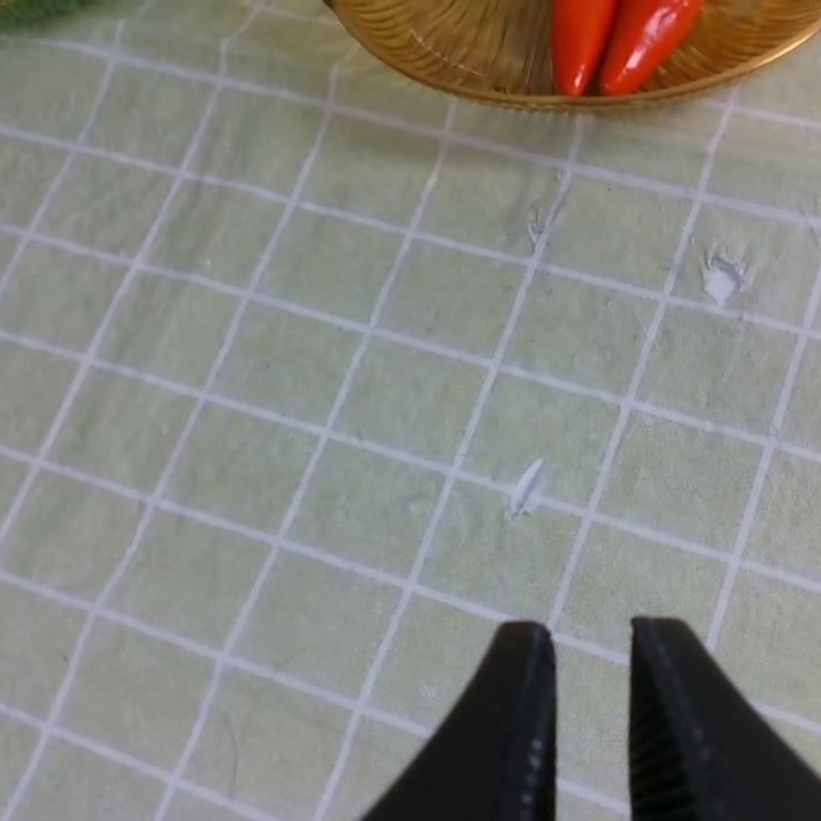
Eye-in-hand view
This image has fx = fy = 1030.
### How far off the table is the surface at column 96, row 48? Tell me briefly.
It's 0.0 centimetres up.

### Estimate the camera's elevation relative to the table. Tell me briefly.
It's 32.0 centimetres up.

